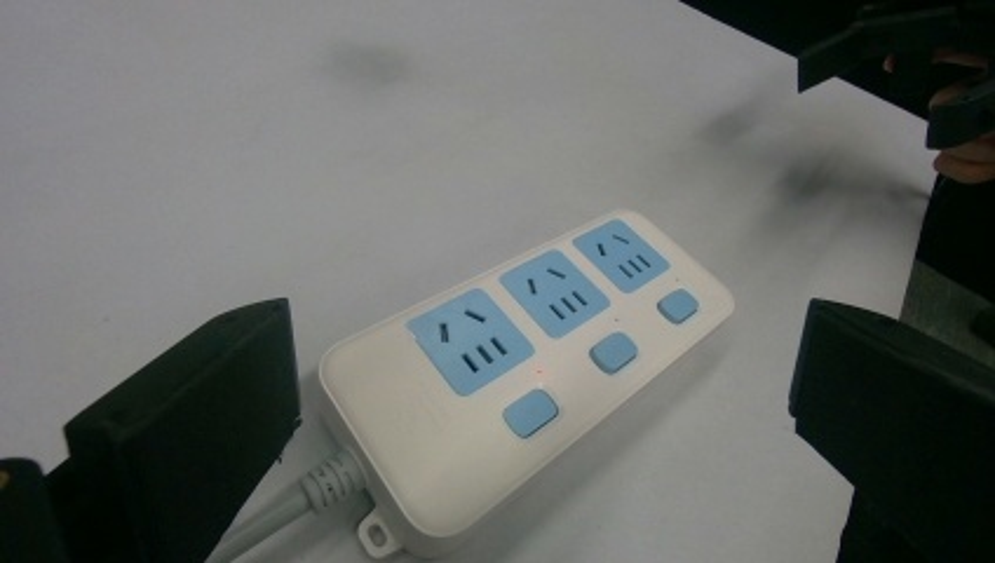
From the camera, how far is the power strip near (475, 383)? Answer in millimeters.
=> 169mm
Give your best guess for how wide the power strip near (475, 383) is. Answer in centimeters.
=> 6.9cm
